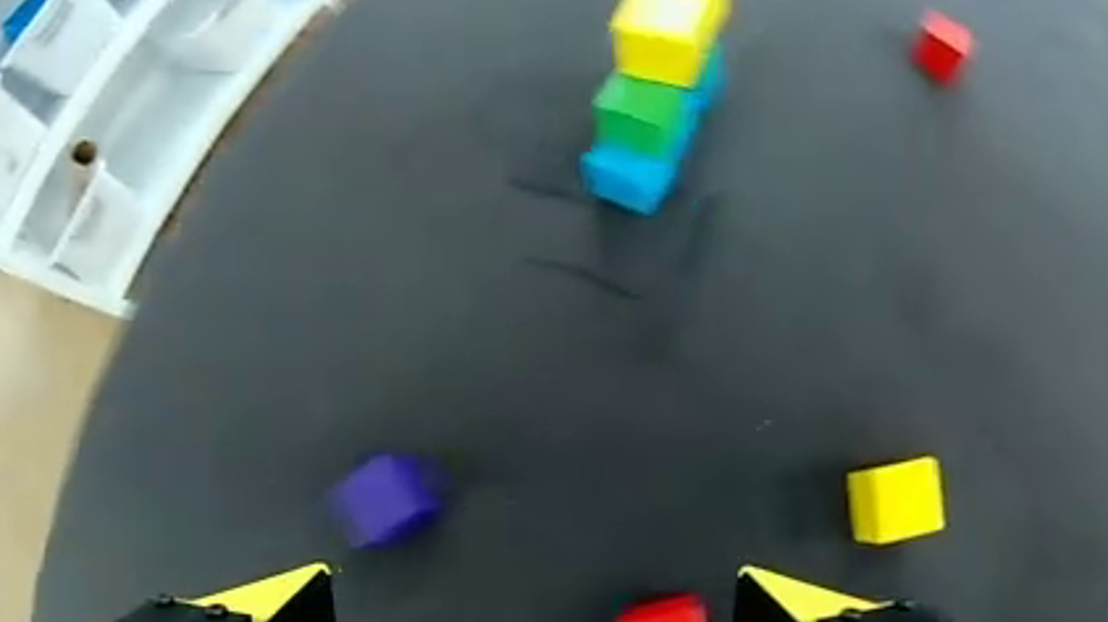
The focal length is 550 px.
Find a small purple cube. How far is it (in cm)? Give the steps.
Pixel: (387, 499)
Opposite edges: (367, 459), (402, 535)
Span in pixels = √((402 − 367)² + (535 − 459)²) = 84 px
Physical span ≈ 3.6 cm
Distance = focal length × physical span / span in pixels = 550 × 3.6 / 84 = 23.6 cm
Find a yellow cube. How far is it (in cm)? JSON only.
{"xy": [901, 494], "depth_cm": 18.0}
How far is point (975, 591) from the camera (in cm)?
18.3
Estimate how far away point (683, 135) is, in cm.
25.1
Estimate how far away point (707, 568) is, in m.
0.22
